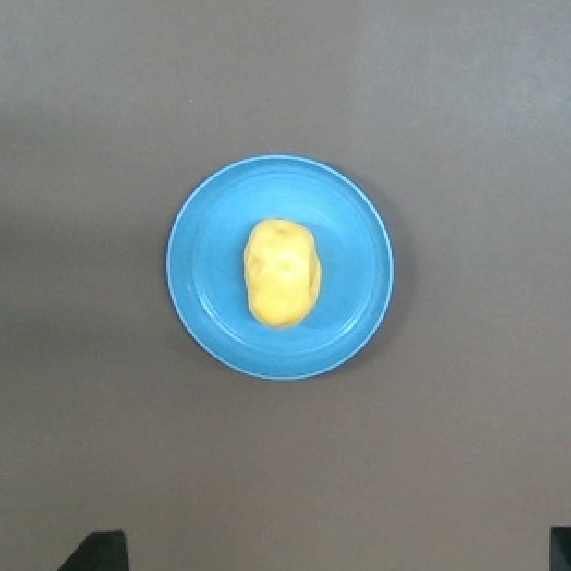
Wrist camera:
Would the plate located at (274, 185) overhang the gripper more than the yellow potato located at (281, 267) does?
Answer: Yes
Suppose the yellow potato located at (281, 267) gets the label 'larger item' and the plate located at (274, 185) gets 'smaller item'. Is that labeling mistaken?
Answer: Yes
